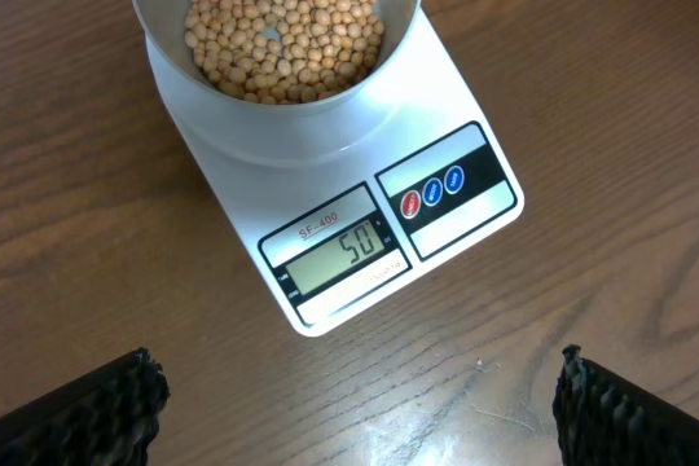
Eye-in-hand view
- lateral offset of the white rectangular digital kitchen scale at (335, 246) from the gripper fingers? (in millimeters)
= 14 left
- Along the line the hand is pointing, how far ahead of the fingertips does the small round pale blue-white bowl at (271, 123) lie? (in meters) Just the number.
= 0.127
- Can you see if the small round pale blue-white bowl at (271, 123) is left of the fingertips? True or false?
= True
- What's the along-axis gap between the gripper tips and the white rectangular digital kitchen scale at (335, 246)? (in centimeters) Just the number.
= 13.2
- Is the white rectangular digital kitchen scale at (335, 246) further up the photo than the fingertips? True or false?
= True
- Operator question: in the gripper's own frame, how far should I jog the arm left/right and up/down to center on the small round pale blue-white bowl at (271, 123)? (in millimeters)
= 42 left, then 32 up
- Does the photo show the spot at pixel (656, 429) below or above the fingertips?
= Below
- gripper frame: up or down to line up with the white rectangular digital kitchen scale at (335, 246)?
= down
